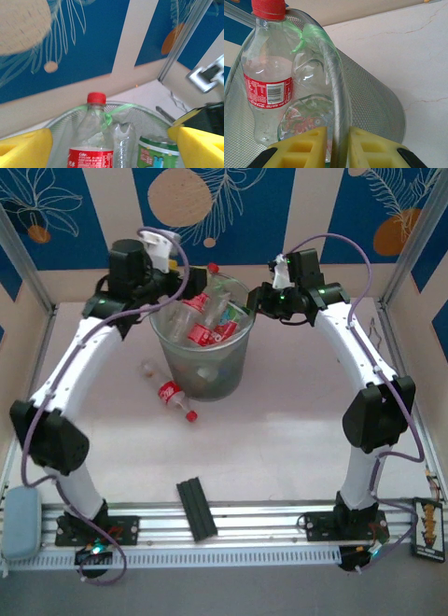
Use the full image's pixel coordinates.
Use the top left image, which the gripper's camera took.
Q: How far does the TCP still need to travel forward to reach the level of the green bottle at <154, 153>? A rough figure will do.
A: 7 centimeters
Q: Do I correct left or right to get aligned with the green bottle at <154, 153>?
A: Right
